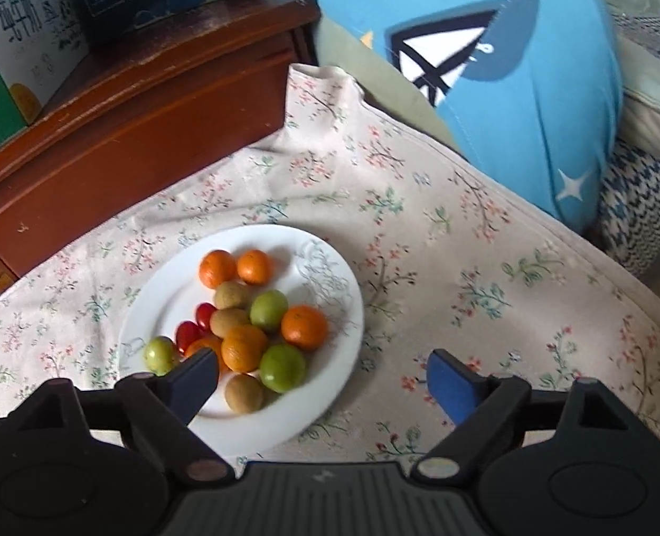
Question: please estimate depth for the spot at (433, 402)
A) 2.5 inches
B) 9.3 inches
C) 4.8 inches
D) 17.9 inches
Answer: B) 9.3 inches

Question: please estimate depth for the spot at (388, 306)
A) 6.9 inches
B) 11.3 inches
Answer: B) 11.3 inches

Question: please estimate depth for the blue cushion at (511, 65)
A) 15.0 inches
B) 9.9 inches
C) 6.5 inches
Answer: C) 6.5 inches

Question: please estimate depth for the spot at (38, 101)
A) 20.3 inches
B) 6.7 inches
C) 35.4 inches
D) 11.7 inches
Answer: D) 11.7 inches

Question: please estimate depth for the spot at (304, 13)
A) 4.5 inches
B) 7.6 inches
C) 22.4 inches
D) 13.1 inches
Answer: D) 13.1 inches

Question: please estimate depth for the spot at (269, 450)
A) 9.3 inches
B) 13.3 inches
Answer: A) 9.3 inches

